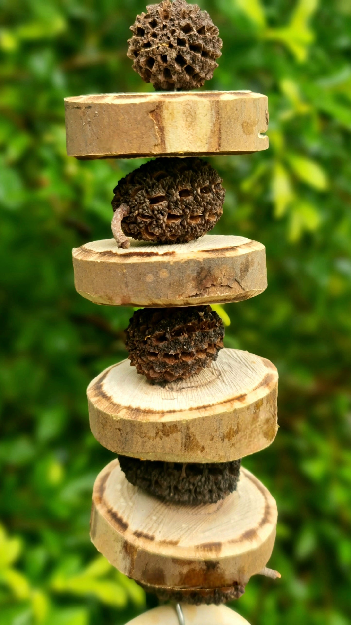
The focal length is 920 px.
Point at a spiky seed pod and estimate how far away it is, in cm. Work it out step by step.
Pixel: (182, 479)
Edges: (123, 472), (237, 483)
Span in pixels = sqrt((237 - 123)**2 + (483 - 472)**2) = 115 px
Actual span ~ 3.0 cm
Depth = focal length * actual span / span in pixels = 920 * 3.0 / 115 = 24.0 cm
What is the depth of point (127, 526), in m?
0.235
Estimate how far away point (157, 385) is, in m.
0.233
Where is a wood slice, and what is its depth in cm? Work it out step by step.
Pixel: (166, 123)
Edges: (66, 127), (267, 121)
Span in pixels = sqrt((267 - 66)**2 + (127 - 121)**2) = 201 px
Actual span ~ 4.6 cm
Depth = focal length * actual span / span in pixels = 920 * 4.6 / 201 = 21.1 cm
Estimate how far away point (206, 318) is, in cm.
23.5
